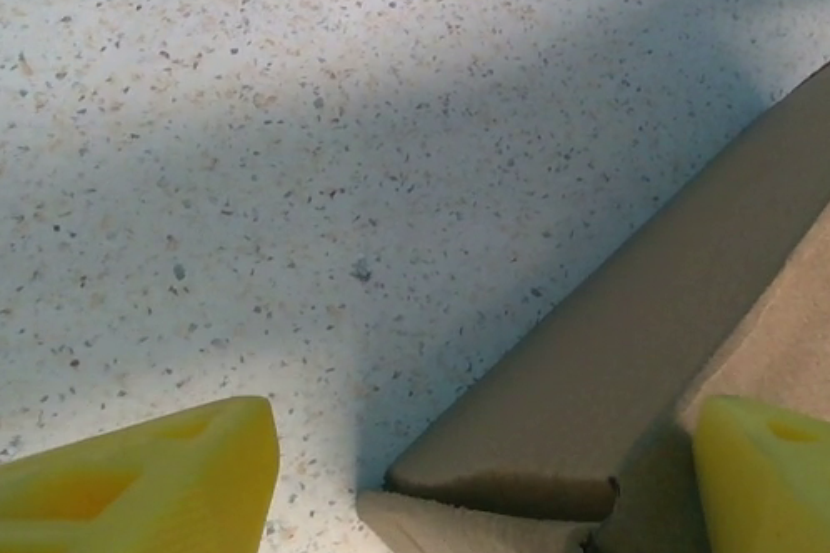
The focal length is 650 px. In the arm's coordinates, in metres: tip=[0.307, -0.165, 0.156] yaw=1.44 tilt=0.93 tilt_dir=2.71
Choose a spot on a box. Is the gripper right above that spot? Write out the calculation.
Box: at (824, 277)
Spot straight below the gripper: (322, 451)
Offset right in the picture ≈ 0.070 m
Offset up in the picture ≈ 0.029 m
Picture right, in the arm's axes = (cos(yaw), sin(yaw)) = (cos(1.44), sin(1.44)) = (0.130, 0.991)
Picture up, in the arm's axes = (-sin(yaw), cos(yaw)) = (-0.991, 0.130)
Move = offset right · picture right + offset up · picture up = 0.070 · (0.130, 0.991) + 0.029 · (-0.991, 0.130) = (-0.020, 0.073) m
New position = tip + move = (0.307, -0.165) + (-0.020, 0.073) = (0.287, -0.092) m
Length of the move = √((-0.020)² + 0.073²) = 0.076 m
Lined up (within 0.02 m)? 0.076 ≥ 0.02, so no
